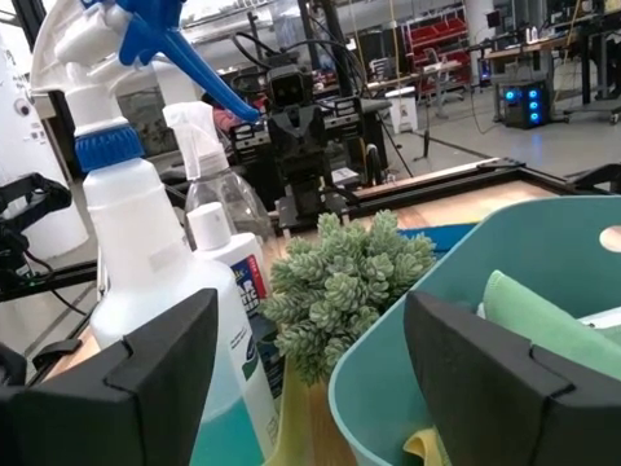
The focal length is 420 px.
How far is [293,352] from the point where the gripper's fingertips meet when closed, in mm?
178

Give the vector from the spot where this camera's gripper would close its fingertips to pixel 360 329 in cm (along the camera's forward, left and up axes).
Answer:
(15.5, -3.0, -4.0)

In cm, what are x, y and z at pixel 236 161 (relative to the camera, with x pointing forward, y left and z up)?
(58.4, 10.5, 10.0)

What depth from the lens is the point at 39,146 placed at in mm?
3960

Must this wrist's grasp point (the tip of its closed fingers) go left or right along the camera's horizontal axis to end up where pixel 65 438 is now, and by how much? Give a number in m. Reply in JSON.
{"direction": "left", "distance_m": 0.026}

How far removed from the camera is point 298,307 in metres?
0.292

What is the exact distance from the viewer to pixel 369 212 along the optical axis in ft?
2.568

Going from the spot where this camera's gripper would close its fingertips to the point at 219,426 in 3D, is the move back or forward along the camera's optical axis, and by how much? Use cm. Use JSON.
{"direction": "forward", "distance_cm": 11.8}

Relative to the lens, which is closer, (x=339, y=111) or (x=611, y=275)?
(x=611, y=275)

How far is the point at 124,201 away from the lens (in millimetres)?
206

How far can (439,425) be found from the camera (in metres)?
0.090

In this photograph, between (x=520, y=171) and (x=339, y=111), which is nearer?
(x=339, y=111)

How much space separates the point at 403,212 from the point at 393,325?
0.530 m

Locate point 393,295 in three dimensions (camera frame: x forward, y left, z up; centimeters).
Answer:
(28.0, -5.4, -4.1)

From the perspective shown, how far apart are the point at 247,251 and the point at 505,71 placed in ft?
18.691

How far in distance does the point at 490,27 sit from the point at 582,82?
115.5 centimetres

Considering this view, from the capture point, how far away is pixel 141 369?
0.205ft

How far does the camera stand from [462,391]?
0.081m

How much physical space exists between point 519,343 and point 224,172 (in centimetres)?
29.6

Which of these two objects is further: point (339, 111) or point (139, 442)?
point (339, 111)

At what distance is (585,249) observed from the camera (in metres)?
0.331

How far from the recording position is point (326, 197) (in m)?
0.773

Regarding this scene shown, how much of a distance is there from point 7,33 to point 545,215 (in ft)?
16.376

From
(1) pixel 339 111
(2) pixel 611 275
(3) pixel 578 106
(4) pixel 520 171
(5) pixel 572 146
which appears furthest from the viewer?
(3) pixel 578 106

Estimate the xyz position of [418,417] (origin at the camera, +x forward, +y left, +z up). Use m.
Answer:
(0.245, -0.061, -0.105)

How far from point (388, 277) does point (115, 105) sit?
0.639 feet

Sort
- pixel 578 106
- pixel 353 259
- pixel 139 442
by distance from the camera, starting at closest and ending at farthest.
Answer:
pixel 139 442, pixel 353 259, pixel 578 106
